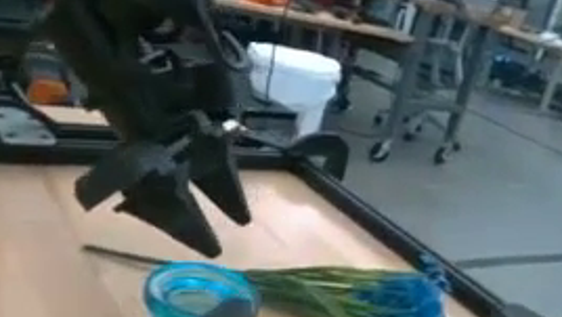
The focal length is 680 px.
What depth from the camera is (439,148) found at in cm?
468.0

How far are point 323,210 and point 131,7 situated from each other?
0.35 metres

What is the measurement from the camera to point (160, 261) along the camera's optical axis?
540 mm

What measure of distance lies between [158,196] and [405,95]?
12.900ft

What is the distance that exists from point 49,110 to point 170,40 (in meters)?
0.38

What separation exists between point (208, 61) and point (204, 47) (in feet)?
0.04

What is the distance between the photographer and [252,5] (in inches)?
139.43

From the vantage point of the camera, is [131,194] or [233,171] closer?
[131,194]

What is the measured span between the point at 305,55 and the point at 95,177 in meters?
2.87

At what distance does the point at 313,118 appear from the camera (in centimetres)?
330.1

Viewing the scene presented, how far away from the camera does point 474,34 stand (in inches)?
173.64

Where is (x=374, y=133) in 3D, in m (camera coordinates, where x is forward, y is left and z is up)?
(4.585, -0.635, 0.164)

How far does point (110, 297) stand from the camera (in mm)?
479

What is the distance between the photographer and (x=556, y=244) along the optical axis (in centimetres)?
346.7

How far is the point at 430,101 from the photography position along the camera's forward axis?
451.6cm

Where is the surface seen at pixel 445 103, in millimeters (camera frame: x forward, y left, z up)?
(4536, -1109, 361)

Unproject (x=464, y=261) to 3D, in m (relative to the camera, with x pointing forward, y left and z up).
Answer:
(2.964, -0.821, -0.460)

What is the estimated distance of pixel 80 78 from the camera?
0.49m

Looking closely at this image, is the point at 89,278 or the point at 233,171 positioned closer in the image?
the point at 89,278

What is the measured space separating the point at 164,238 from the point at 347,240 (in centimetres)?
18.7
